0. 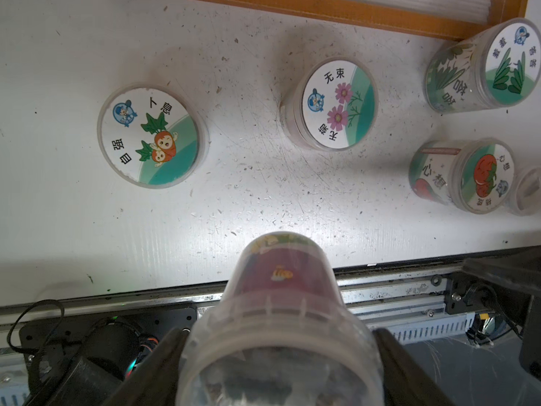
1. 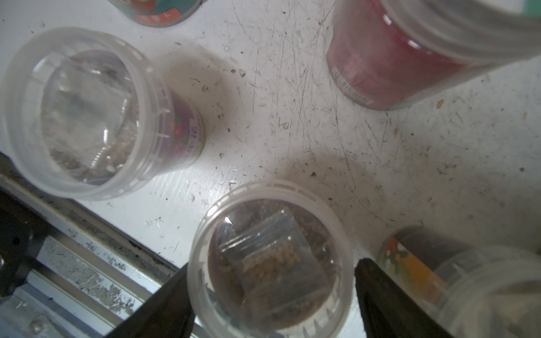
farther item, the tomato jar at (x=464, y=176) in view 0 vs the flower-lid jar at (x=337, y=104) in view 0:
tomato jar
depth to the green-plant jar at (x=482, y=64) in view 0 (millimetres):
253
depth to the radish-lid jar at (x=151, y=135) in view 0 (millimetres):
215
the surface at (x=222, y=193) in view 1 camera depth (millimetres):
144
